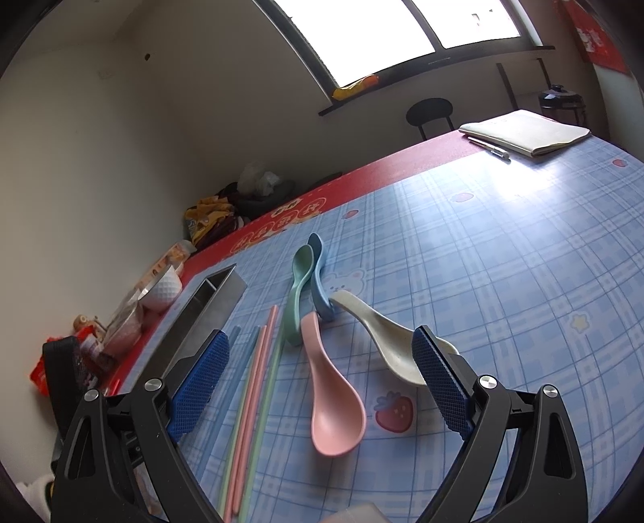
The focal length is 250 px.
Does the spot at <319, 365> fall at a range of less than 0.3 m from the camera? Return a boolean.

True

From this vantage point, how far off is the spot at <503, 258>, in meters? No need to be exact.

0.16 m.

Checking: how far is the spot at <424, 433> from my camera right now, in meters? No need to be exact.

0.11 m.

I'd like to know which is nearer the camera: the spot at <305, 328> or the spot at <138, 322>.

The spot at <305, 328>.

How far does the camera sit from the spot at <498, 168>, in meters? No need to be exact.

0.25 m.

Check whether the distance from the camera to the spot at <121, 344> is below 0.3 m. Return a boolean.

False

